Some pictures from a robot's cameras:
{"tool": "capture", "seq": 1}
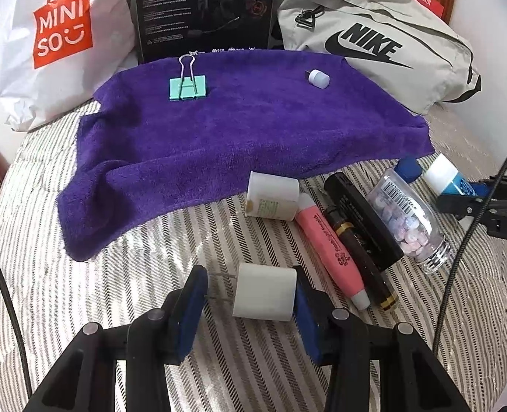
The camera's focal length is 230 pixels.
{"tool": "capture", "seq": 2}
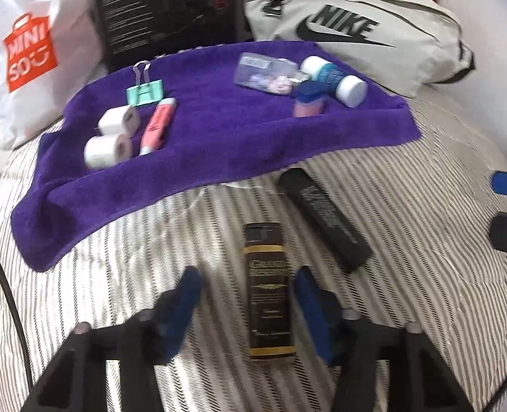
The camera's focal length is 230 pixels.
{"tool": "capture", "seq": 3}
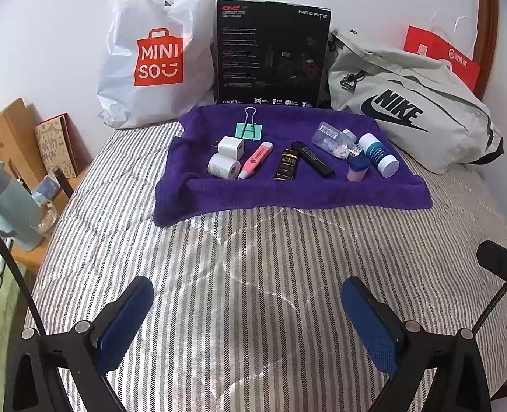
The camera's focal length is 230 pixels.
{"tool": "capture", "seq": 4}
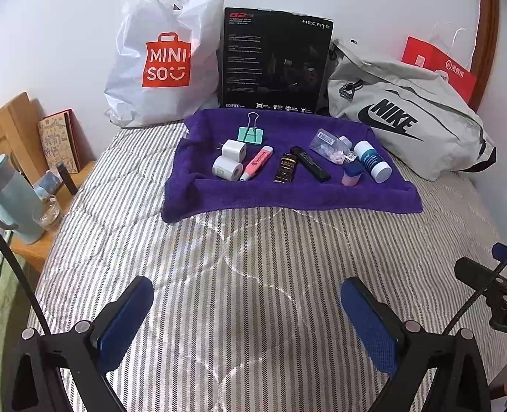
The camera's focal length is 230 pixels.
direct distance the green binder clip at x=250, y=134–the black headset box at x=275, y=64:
167 millimeters.
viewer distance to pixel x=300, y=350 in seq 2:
99 millimeters.
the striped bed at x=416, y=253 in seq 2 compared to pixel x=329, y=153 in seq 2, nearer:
The striped bed at x=416, y=253 in seq 2.
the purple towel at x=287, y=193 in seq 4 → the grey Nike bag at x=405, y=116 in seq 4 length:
306 millimeters.
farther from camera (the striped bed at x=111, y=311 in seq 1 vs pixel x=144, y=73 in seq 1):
Pixel x=144, y=73 in seq 1.
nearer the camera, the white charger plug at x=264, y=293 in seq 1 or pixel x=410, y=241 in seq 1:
The white charger plug at x=264, y=293 in seq 1.
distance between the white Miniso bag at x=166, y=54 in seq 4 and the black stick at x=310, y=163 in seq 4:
299 millimeters.
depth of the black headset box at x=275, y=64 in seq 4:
384 millimeters.
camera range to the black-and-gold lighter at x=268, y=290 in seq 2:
110 millimeters.
